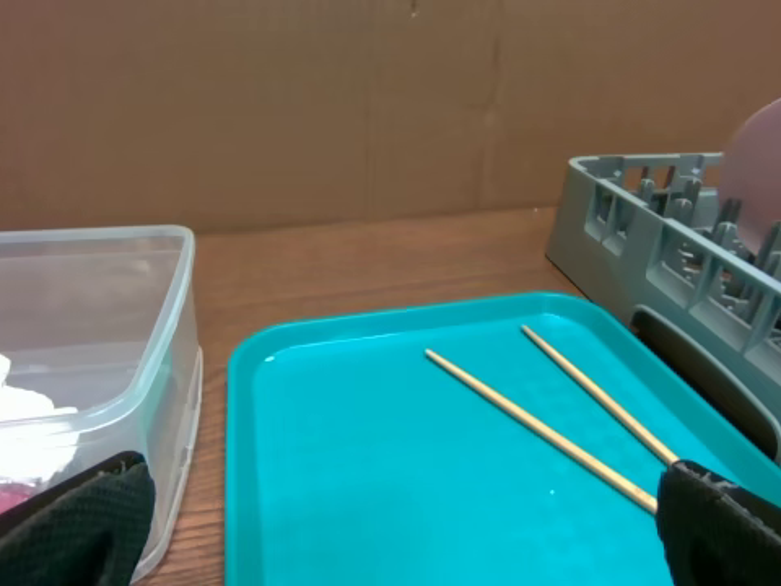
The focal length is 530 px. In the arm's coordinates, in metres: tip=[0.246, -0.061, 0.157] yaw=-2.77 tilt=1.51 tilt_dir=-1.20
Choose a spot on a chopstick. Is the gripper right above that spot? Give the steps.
Chopstick: pixel (628, 489)
Going straight down, the gripper lands: below the picture
Error right in the picture ≈ 0.133 m
Error up in the picture ≈ 0.141 m
Picture right, in the arm's axes = (cos(yaw), sin(yaw)) = (cos(-2.77), sin(-2.77)) = (-0.932, -0.363)
Picture up, in the arm's axes = (-sin(yaw), cos(yaw)) = (0.363, -0.932)
Move = error right × picture right + error up × picture up = 0.133 × (-0.932, -0.363) + 0.141 × (0.363, -0.932) = (-0.073, -0.180) m
Target = tip + move = (0.246, -0.061) + (-0.073, -0.180) = (0.173, -0.241) m
Length of the move = √((-0.073)² + (-0.180)²) = 0.194 m
Lined up (within 0.02 m)? 0.194 ≥ 0.02, so no
